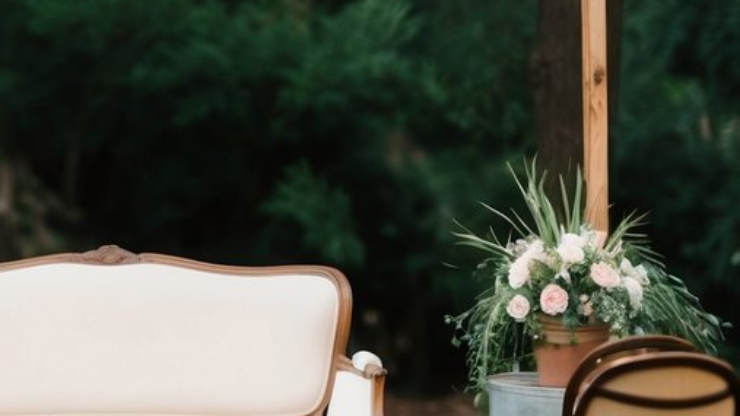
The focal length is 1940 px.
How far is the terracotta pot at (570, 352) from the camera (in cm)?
626.2
